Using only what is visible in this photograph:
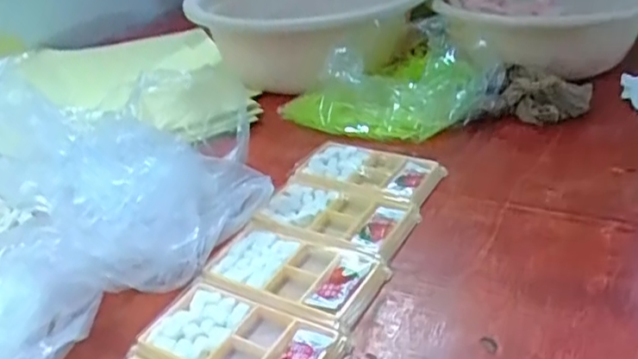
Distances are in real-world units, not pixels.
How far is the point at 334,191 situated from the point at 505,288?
18.1cm

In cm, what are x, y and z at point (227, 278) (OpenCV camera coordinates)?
(-7.2, 7.8, 48.0)

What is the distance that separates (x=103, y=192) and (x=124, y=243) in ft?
0.141

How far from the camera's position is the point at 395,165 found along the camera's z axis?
0.610 meters

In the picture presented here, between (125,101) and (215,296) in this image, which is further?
(125,101)

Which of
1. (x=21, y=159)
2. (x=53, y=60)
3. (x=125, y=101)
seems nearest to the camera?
(x=21, y=159)

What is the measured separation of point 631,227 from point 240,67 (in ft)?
1.641

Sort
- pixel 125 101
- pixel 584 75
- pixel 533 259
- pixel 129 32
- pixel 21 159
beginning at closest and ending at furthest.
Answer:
pixel 533 259 < pixel 21 159 < pixel 125 101 < pixel 584 75 < pixel 129 32

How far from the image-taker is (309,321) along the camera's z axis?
42.8 cm

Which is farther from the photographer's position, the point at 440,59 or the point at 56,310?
the point at 440,59

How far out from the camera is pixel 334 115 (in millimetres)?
685

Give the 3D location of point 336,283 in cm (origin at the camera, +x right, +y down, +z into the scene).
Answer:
(1.3, 7.8, 45.7)

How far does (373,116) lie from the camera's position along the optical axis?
2.192 ft

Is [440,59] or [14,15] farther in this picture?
[14,15]

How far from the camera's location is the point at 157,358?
1.347 feet

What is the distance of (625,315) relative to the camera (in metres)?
0.418

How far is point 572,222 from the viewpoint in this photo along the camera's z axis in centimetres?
51.7

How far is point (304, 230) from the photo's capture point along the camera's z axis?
51.8 cm

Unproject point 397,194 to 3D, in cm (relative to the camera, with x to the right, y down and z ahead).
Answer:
(7.2, 1.4, 56.0)

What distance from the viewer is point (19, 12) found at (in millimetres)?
1450

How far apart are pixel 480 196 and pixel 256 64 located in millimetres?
336

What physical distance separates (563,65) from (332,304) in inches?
16.03

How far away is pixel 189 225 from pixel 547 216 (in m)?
0.304
